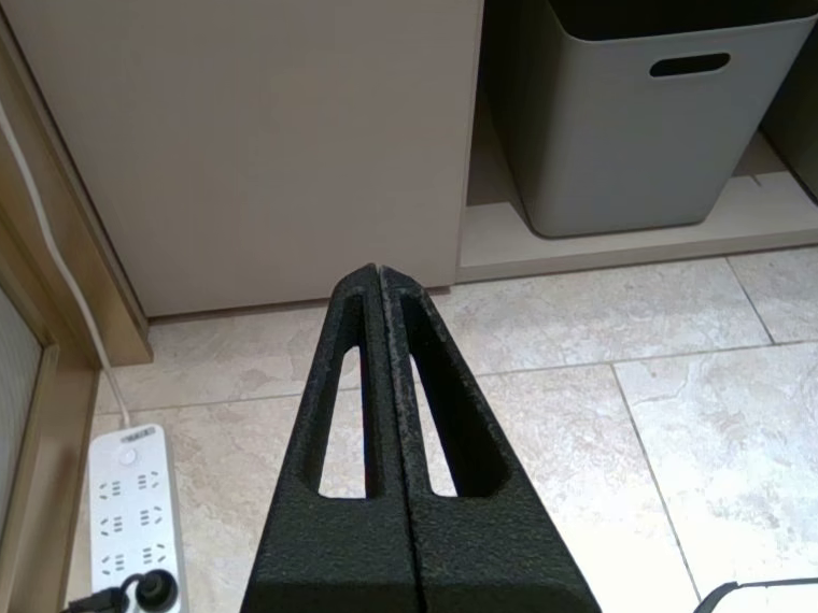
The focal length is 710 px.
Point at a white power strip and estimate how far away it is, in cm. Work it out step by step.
Position in the image: (136, 527)
Endpoints: (89, 544), (179, 533)
Apparent size = sqrt((179 - 89)^2 + (544 - 533)^2) = 91 px
Physical size: about 9.7 cm
Depth = focal length * physical size / apparent size = 710 * 9.7 / 91 = 75.7 cm
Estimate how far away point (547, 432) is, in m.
0.814
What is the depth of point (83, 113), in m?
0.673
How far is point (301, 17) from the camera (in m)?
0.613
